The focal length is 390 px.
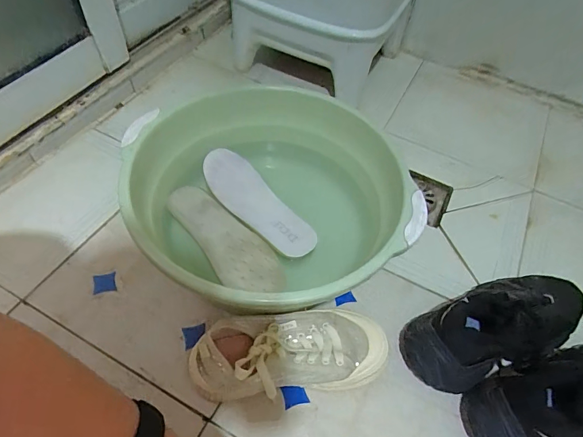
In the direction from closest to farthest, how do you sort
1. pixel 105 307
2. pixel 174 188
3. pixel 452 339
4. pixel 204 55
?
1. pixel 452 339
2. pixel 105 307
3. pixel 174 188
4. pixel 204 55

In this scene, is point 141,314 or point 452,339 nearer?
point 452,339

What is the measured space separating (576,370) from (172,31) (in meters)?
0.921

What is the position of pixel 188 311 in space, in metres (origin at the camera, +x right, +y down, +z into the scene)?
(-0.141, 0.127, 0.532)

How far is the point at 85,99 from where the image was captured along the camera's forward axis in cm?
71.8

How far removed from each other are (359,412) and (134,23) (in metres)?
1.021

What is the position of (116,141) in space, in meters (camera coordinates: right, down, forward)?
(-0.322, -0.142, 0.713)

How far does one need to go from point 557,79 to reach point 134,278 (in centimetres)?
99.5

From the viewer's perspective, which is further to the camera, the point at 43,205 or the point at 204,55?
the point at 204,55

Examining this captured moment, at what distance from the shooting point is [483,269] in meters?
0.607

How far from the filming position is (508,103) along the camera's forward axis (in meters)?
0.871

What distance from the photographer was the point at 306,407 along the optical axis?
0.470 metres

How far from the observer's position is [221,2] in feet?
3.046

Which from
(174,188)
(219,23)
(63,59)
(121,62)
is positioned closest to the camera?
(174,188)

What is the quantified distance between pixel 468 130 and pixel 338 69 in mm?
300

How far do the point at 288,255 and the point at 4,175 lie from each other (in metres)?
0.480

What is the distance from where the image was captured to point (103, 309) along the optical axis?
0.523 m

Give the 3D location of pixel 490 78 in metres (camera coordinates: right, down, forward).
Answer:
(0.472, -0.333, 0.921)

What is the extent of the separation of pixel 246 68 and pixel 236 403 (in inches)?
27.48

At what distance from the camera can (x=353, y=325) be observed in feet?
1.590

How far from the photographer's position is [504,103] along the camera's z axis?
866 mm

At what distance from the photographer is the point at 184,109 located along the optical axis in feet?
1.962

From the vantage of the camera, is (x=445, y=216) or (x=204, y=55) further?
(x=204, y=55)
